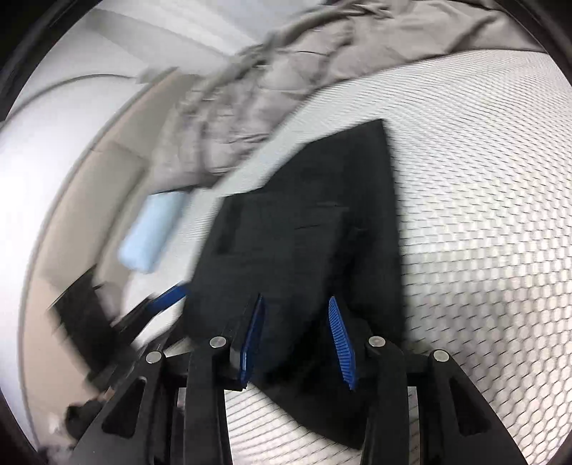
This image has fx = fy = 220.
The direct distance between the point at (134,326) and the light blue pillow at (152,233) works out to 26.4 in.
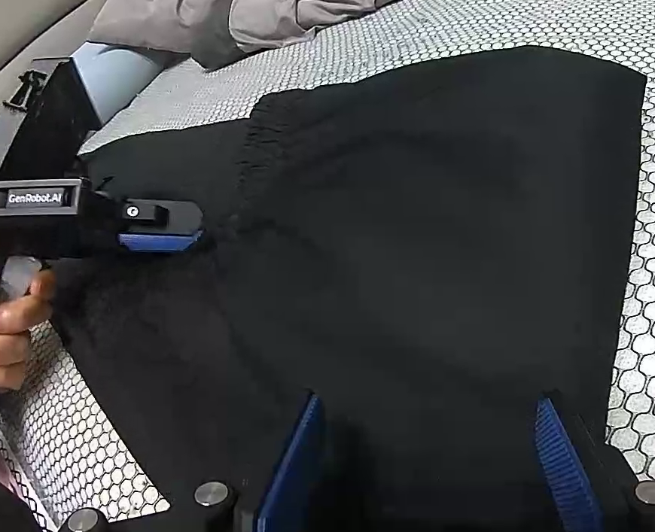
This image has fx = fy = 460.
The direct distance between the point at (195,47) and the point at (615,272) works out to 28.7 in.
